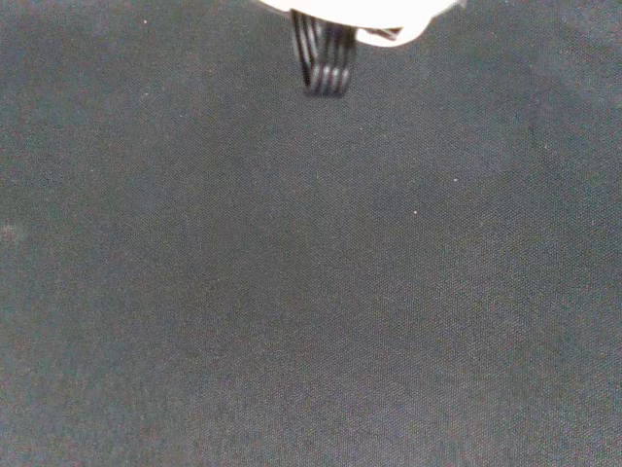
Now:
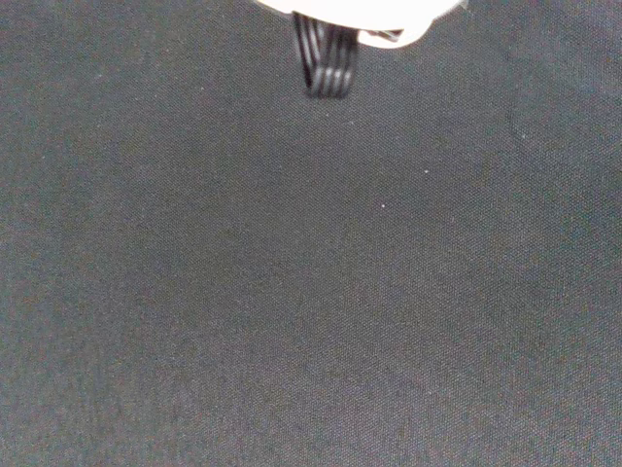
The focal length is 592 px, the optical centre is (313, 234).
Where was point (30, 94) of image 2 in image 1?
[79, 112]
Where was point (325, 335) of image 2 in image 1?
[362, 334]
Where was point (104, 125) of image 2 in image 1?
[150, 140]
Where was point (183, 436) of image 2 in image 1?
[228, 432]
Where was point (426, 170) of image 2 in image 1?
[455, 179]
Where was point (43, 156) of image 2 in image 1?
[91, 169]
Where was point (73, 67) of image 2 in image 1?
[120, 86]
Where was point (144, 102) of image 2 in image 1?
[188, 118]
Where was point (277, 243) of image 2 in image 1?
[315, 248]
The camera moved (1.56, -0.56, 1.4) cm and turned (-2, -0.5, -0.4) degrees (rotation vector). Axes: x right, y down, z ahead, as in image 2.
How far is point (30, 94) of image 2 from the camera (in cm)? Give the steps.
Match in image 1: (79, 112)
Lens distortion: small
Corrected for the turn = (79, 112) rotated by (2, 0.5, 0.4) degrees = (84, 89)
Disparity in x = 84 - 30 = 54 px
Pixels from centre = 84 - 313 = -229 px
Depth = (focal length × move right - pixels from centre × move ahead) / disparity = (592 × 1.56 - (-229) × 1.4) / 54 = (923.52 - (-320.6)) / 54 = 1244.12 / 54 = 23.0 cm
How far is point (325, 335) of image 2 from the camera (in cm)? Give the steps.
Match in image 1: (362, 334)
Lens distortion: small
Corrected for the turn = (362, 334) rotated by (2, 0.5, 0.4) degrees = (366, 313)
Disparity in x = 366 - 325 = 41 px
Pixels from centre = 366 - 313 = 53 px
Depth = (focal length × move right - pixels from centre × move ahead) / disparity = (592 × 1.56 - 53 × 1.4) / 41 = (923.52 - 74.2) / 41 = 849.32 / 41 = 20.7 cm
